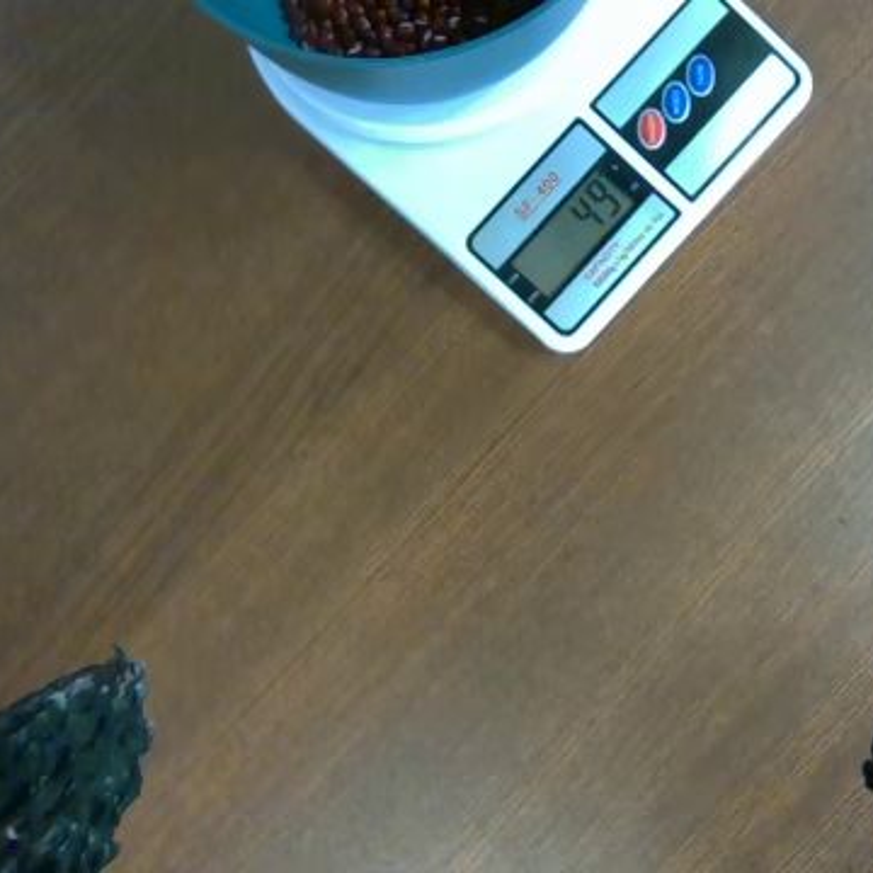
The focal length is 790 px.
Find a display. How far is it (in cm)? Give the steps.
Pixel: (595, 209)
Endpoints: (530, 280), (617, 186)
Span in pixels = √((617 − 530)² + (280 − 186)²) = 128 px
Actual span ≈ 5.1 cm
Distance = focal length × actual span ÷ span in pixels = 790 × 5.1 ÷ 128 = 31.5 cm
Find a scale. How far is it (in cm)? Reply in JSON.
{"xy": [556, 173], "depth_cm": 30.9}
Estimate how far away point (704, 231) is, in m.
0.326
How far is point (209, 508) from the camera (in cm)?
32.7
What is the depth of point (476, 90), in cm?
28.6
